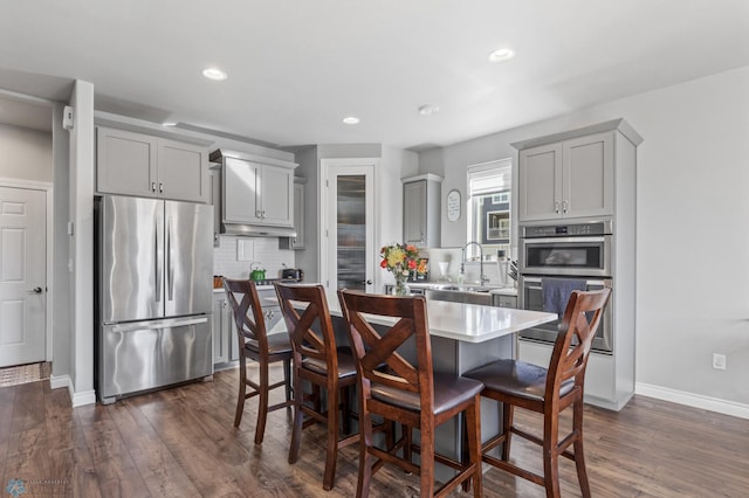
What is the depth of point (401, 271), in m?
2.744
